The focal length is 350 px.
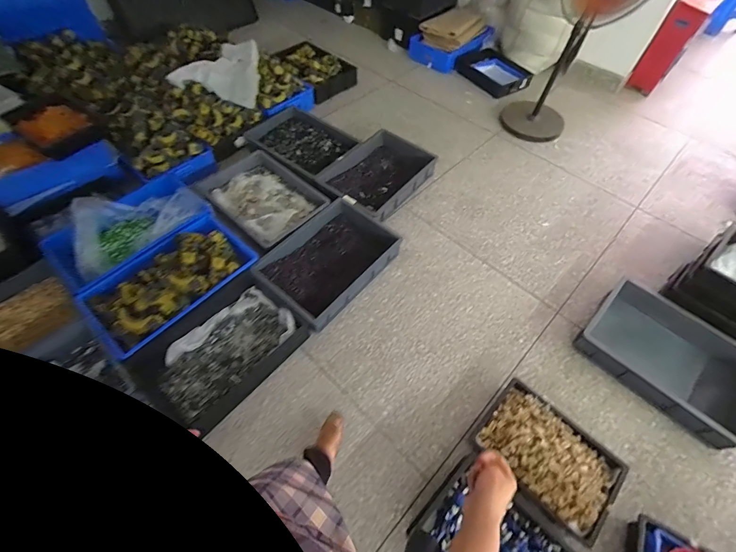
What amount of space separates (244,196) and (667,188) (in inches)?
88.53

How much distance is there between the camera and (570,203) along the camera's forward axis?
1.845 metres

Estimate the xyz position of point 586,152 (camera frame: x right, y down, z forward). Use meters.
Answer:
(1.290, -0.728, 2.066)

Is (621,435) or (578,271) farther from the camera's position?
(578,271)

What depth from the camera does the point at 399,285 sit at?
1.597m

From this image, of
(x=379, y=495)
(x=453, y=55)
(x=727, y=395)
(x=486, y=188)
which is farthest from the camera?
(x=453, y=55)

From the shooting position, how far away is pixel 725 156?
202.2 cm

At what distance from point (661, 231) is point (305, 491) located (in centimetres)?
202.2

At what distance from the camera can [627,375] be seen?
4.371 feet

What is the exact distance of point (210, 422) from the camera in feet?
4.105

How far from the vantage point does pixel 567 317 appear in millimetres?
1508

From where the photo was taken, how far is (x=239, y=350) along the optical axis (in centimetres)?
140.9

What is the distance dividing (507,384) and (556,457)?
303mm

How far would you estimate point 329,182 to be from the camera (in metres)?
1.847

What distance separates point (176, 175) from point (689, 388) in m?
2.461

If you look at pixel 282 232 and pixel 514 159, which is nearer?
pixel 282 232

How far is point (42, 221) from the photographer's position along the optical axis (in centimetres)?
174.7

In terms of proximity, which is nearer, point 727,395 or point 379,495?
point 379,495

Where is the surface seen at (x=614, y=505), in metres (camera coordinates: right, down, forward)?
(0.784, 0.728, 1.111)

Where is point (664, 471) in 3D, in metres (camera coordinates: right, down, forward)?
(1.005, 0.662, 1.185)

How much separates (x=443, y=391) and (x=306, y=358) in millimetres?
548

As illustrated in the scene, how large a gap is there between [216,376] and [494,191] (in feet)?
5.271

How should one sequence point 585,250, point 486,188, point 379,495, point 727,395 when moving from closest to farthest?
1. point 379,495
2. point 727,395
3. point 585,250
4. point 486,188
